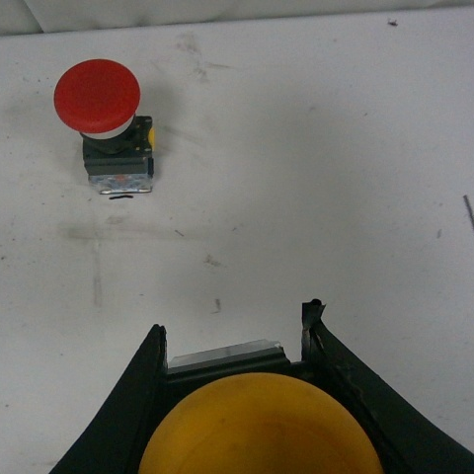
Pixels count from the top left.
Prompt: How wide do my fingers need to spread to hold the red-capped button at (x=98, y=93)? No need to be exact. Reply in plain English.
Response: The physical width of the red-capped button at (x=98, y=93) comes out to 4 cm.

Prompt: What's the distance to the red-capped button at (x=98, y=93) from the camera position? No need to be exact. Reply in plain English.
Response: The camera is separated from the red-capped button at (x=98, y=93) by 17 cm.

